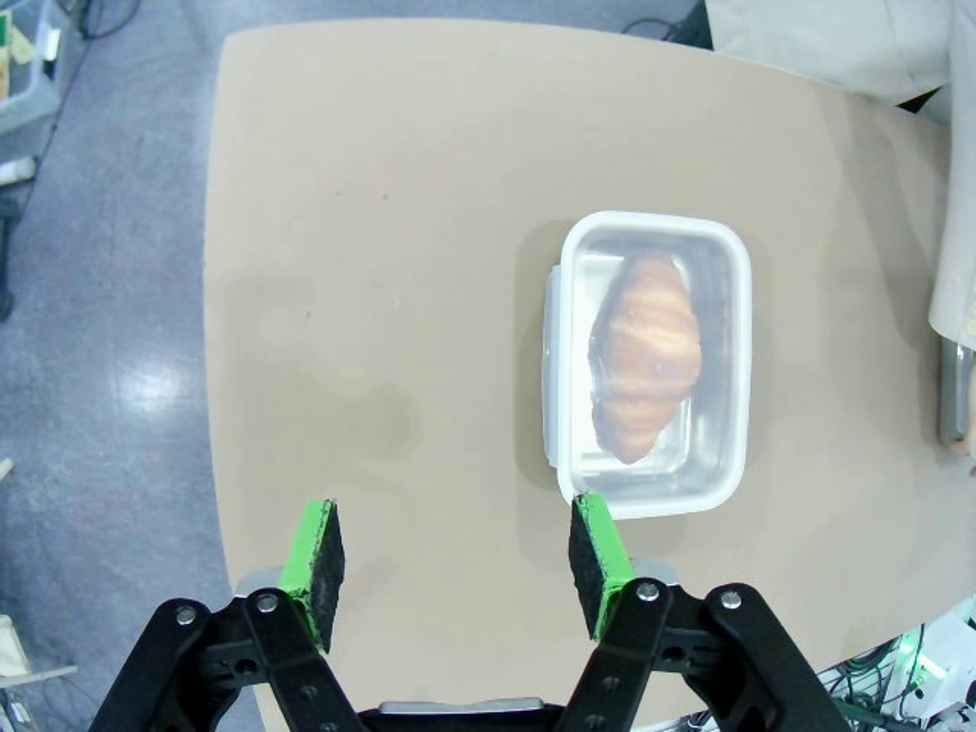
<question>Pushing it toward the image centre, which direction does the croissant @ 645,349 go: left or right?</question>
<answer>left</answer>
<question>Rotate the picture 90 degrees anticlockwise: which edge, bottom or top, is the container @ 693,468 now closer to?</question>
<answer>top</answer>
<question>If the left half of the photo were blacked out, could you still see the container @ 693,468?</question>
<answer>yes</answer>
